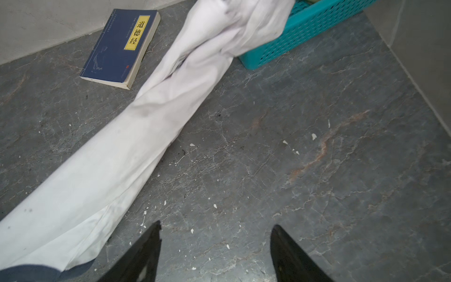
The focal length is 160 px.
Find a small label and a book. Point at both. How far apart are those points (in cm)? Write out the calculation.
Small label: at (135, 36), depth: about 35.1 cm
Book: at (111, 66), depth: about 33.8 cm
Offset across the image: about 8.0 cm
Depth offset = 35.1 - 33.8 = 1.3 cm
Total distance = sqrt(offset across the image^2 + depth offset^2) = sqrt(8.0^2 + 1.3^2) = 8.1 cm
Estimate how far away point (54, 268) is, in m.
0.221
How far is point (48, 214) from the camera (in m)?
0.192
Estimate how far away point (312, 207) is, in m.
0.237
